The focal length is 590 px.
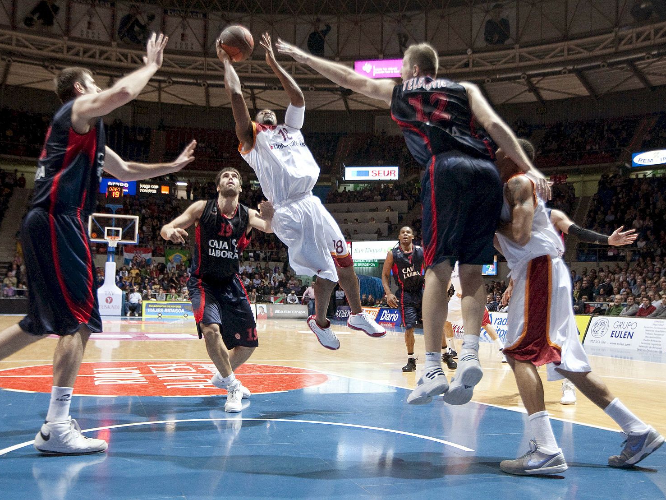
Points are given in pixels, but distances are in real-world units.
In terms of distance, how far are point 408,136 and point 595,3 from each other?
24.1 m

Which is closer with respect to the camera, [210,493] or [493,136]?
[210,493]

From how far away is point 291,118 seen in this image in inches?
201

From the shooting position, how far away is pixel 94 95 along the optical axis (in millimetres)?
3755

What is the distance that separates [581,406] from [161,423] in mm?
4273

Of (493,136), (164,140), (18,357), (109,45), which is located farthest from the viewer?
(164,140)

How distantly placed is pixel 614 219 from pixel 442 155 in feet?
80.2

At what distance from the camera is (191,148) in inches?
188

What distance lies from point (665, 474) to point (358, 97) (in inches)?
1145

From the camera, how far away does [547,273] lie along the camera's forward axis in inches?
152

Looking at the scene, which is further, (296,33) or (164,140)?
(164,140)

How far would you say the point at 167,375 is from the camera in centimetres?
754

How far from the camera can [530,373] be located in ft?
12.2

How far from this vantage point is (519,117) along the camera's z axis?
32075 mm

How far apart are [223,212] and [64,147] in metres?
2.15

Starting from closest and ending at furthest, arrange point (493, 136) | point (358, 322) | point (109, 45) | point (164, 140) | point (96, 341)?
point (493, 136) → point (358, 322) → point (96, 341) → point (109, 45) → point (164, 140)

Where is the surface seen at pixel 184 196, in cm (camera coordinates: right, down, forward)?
(-847, -302, 3350)

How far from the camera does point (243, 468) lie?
346 centimetres

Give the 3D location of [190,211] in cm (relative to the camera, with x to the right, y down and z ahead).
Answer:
(-141, -37, 579)

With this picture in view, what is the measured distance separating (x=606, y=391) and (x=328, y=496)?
80.0 inches

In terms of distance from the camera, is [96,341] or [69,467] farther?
[96,341]

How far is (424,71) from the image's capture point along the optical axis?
3.89 metres

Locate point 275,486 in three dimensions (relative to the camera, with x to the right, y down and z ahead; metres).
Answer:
(-0.31, 1.26, 3.13)
